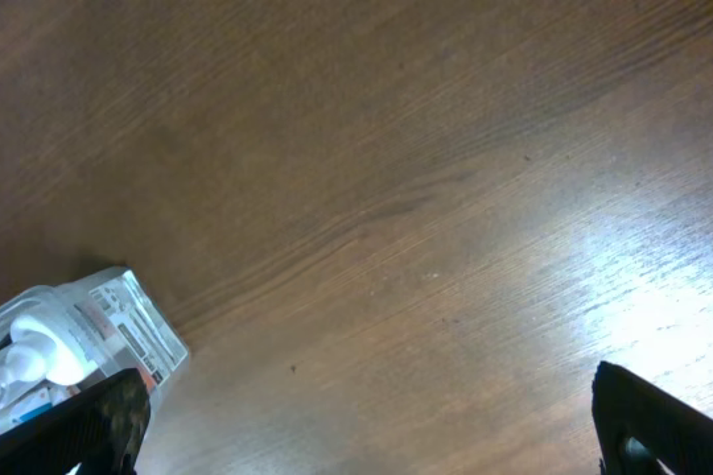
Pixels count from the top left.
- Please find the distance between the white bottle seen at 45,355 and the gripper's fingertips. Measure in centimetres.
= 28.4
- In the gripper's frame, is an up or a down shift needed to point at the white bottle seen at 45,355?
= down
